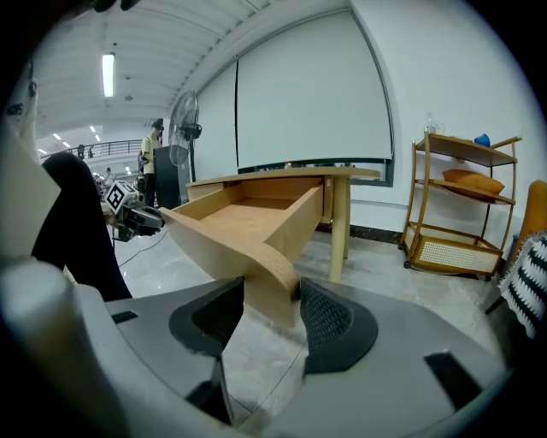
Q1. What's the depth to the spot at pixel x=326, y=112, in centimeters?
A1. 92.8cm.

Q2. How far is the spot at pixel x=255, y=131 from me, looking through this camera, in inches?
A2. 54.8in.

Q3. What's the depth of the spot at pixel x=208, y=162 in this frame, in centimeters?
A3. 211.7cm.

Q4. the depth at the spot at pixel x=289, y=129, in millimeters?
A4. 1171mm.

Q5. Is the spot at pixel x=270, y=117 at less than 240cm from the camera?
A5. Yes.

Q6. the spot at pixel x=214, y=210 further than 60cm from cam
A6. No.

